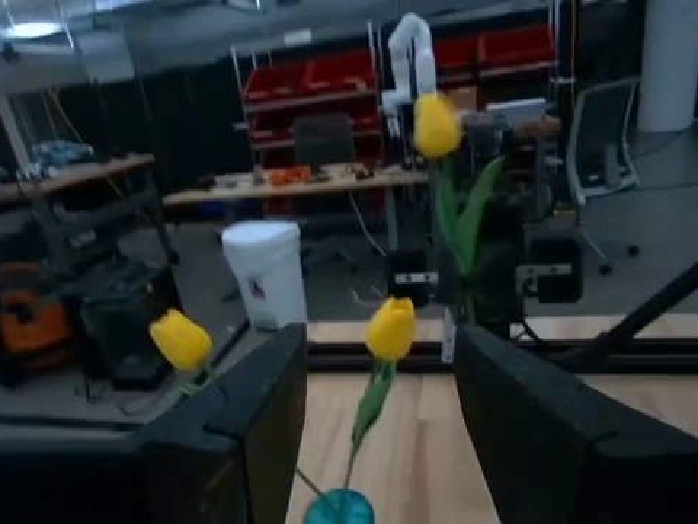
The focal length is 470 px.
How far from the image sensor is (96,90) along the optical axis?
175.26 inches

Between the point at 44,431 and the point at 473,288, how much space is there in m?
2.415

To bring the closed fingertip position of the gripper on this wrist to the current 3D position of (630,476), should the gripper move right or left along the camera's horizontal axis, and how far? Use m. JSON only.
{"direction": "right", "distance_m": 0.021}

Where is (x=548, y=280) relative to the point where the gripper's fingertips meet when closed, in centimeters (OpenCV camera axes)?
(18.0, -0.3, 33.7)

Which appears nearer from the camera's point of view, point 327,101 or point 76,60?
point 327,101

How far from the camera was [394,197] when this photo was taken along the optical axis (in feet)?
9.696

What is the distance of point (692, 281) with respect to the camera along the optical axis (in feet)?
2.106

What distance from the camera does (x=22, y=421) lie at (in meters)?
2.249

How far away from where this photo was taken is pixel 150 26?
440.4 centimetres

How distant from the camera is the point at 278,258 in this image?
252.0 centimetres

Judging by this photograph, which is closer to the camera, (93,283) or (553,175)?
(93,283)

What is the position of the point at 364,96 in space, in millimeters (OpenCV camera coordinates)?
(115, -1253, 3583)

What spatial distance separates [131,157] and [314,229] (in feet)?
5.181

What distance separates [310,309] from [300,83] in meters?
1.899

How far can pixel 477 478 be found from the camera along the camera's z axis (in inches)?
22.27

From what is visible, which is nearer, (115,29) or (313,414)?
(313,414)

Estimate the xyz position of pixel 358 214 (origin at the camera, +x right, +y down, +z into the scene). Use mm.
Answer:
(68, -343, 3430)

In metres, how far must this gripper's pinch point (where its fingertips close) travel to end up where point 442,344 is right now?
0.731

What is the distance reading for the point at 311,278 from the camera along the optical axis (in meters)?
3.368

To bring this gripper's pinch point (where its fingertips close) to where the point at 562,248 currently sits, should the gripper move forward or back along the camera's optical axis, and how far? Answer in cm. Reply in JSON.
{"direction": "forward", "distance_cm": 33.4}

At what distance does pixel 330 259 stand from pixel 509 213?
10.539 feet

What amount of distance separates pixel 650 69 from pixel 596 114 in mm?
2536

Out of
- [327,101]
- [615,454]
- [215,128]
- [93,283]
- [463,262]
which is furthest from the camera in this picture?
[215,128]

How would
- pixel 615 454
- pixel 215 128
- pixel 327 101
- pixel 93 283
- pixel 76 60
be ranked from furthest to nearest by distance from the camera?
pixel 76 60 > pixel 215 128 > pixel 327 101 > pixel 93 283 > pixel 615 454

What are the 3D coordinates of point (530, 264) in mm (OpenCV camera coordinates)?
(173, 2, 451)

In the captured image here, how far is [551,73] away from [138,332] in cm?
347.6

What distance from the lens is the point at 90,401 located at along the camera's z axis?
2.329m
